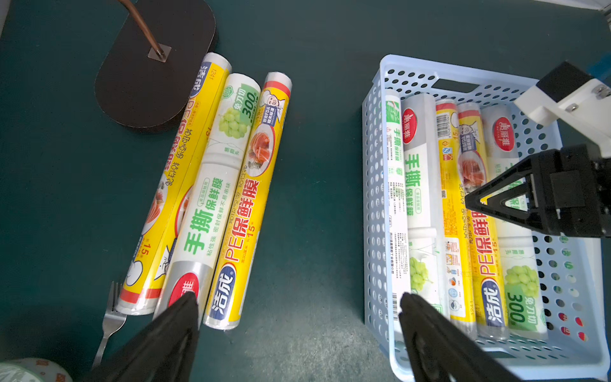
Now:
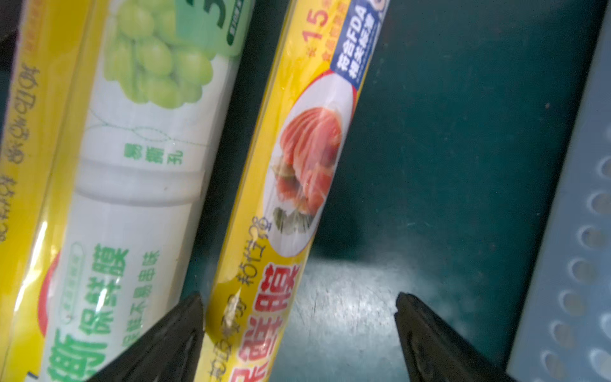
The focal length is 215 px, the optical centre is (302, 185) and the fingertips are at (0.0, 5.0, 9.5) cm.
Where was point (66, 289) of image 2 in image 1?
[201, 194]
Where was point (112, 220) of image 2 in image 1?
[219, 170]
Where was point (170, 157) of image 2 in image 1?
[235, 152]
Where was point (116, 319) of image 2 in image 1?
[216, 205]
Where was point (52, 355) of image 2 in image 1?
[193, 219]
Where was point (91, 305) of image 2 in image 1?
[210, 198]
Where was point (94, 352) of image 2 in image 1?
[209, 217]
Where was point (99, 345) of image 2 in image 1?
[211, 214]
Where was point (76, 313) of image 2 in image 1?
[204, 202]
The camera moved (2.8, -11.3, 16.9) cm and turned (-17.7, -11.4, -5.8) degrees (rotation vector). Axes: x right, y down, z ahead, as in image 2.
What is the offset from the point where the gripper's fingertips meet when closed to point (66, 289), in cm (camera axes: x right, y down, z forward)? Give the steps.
Same point in image 1: (201, 194)
Lens distortion: small
Corrected for the turn = (201, 194) rotated by (17.7, 11.4, 5.8) degrees = (250, 120)
Parallax in x = 250 - 66 = 184 px
Pixels from centre = 250 - 302 = -52 px
Depth = (focal length · move right - pixels from centre · move ahead) / parallax = (215 · 2.8 - (-52) · 16.9) / 184 = (602 - (-878.8)) / 184 = 1480.8 / 184 = 8.0 cm
Right of the camera ≈ -8.8 cm
Down from the camera ≈ 3.7 cm
From the fingertips = (right, down, depth) - fingertips = (-8.8, 3.7, 8.0) - (0.0, 5.0, 9.5) = (-8.8, -1.3, -1.5) cm
Is that point where the fingertips would close? no
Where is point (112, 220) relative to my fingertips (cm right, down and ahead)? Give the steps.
Same point in image 1: (219, 170)
Lens distortion: small
Corrected for the turn = (219, 170) rotated by (17.7, 11.4, 5.8) degrees = (266, 96)
Parallax in x = 266 - 112 = 154 px
Pixels from centre = 266 - 302 = -36 px
Depth = (focal length · move right - pixels from centre · move ahead) / parallax = (215 · 2.8 - (-36) · 16.9) / 154 = (602 - (-608.4)) / 154 = 1210.4 / 154 = 7.9 cm
Right of the camera = (x - centre x) · depth / focal length = (112 - 302) · 7.9 / 215 = -7.0 cm
Down from the camera = (y - centre y) · depth / focal length = (220 - 185) · 7.9 / 215 = 1.3 cm
From the fingertips = (right, down, depth) - fingertips = (-7.0, 1.3, 7.9) - (0.0, 5.0, 9.5) = (-7.0, -3.7, -1.6) cm
Is that point where the fingertips would close? no
